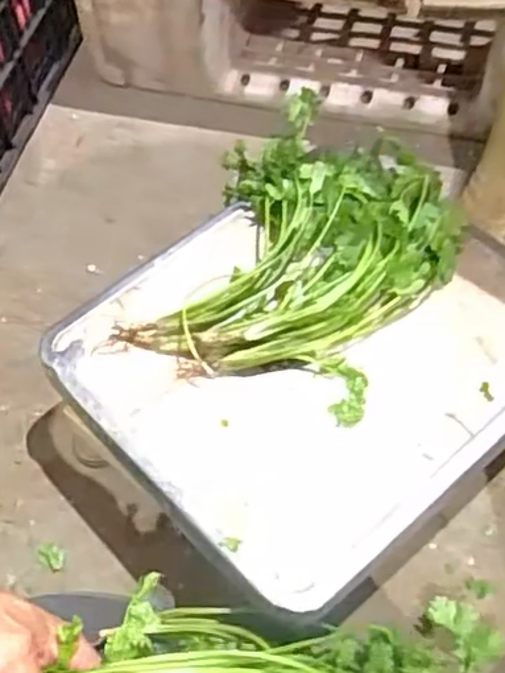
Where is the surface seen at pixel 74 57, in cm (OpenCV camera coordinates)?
(-21.8, -33.8, 95.0)

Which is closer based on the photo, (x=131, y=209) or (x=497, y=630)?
(x=497, y=630)

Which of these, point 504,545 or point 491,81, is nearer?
point 504,545

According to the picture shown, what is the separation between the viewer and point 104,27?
85.9 centimetres

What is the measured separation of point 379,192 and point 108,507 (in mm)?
337

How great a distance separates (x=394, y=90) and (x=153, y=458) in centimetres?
52.5

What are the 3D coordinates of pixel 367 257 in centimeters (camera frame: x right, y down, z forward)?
(8.7, -5.9, 58.7)

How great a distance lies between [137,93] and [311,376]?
1.645 feet

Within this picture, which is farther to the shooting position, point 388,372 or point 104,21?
point 104,21

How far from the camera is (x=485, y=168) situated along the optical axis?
2.232 ft

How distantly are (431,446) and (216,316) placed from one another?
0.598ft

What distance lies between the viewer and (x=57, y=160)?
0.86m

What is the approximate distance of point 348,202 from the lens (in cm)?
61.8

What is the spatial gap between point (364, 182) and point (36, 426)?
0.34 m

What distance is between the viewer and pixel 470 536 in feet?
1.86

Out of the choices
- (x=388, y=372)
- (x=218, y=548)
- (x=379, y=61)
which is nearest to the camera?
(x=218, y=548)

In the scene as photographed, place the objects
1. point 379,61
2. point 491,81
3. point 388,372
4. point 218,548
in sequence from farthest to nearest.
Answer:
point 379,61, point 491,81, point 388,372, point 218,548

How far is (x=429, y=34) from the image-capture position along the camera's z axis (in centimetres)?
90.1

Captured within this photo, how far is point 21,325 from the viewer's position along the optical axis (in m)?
0.71

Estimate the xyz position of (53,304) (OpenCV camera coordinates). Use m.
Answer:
(-0.191, -0.030, 0.722)

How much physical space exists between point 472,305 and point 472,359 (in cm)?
5.1

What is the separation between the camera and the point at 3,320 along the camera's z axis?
0.71m

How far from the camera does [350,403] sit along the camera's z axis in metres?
0.53
